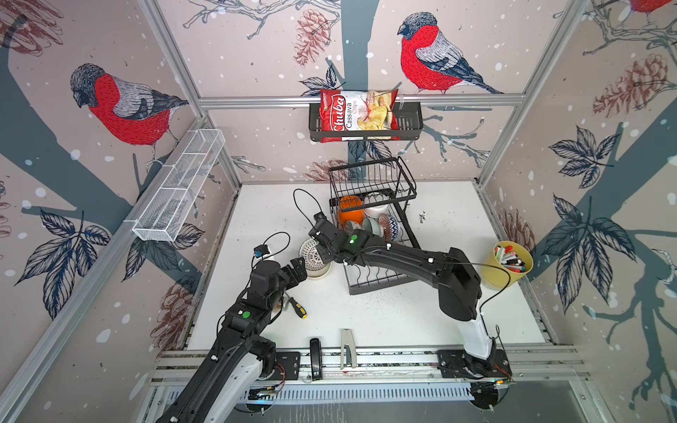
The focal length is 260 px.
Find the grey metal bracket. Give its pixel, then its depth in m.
(346, 337), 0.778 m
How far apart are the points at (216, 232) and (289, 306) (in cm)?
50.6
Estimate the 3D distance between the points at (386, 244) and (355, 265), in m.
0.101
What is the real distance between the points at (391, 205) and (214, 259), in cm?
76.2
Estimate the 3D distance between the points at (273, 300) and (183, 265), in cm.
45.9
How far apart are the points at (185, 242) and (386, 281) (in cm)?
71.7
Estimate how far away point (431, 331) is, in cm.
81.3
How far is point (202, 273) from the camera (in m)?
0.989
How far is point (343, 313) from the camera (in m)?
0.850
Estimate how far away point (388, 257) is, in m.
0.558
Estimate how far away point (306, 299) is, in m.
0.865
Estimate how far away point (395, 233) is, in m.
0.940
